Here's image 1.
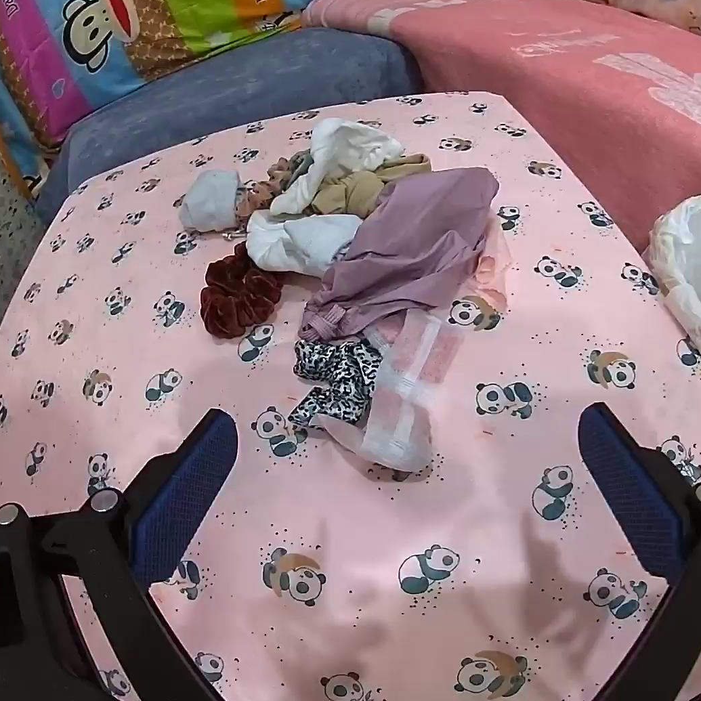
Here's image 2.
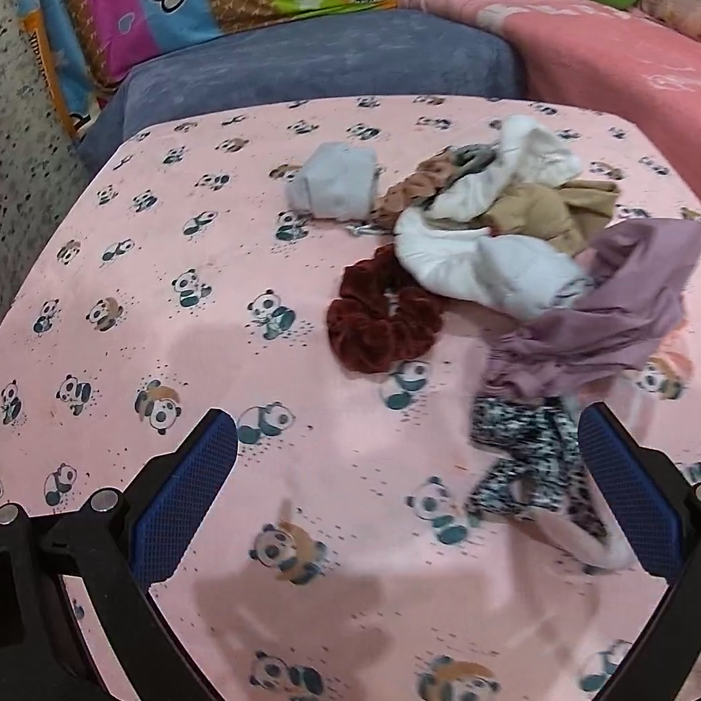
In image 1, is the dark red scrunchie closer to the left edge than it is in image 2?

yes

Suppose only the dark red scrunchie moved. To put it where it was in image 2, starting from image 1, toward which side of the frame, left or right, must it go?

right

